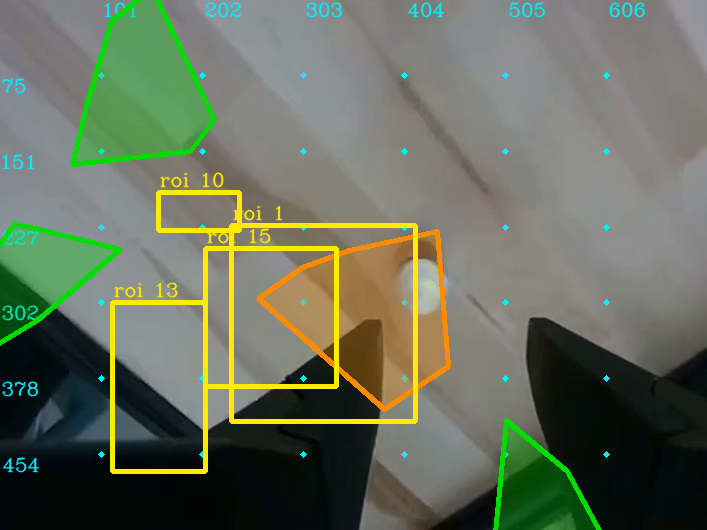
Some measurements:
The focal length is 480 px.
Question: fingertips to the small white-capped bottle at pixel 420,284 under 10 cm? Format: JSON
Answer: {"value": true}

